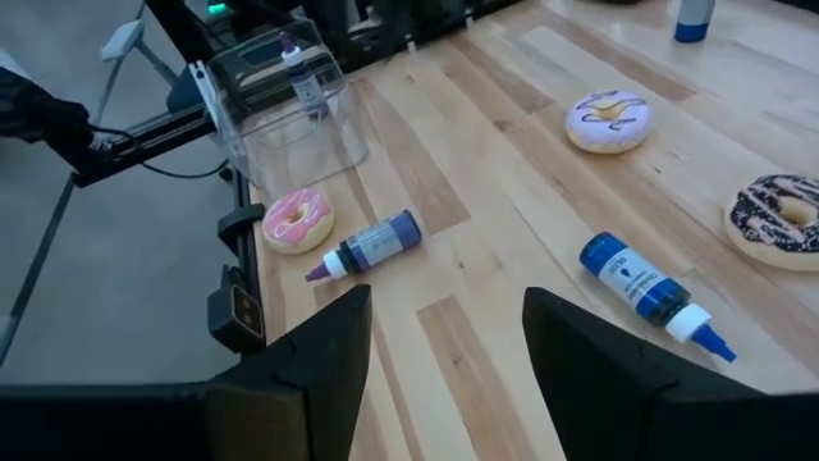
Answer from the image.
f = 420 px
If the bottle at (644, 287) rolls and bumps the donut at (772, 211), does the donut get pushed right or left as the camera sees it?
A) right B) left
A) right
When pixel columns are numbered from the right, which object has the smaller column index, the donut or the bottle at (644, 287)?
A) the bottle B) the donut
B) the donut
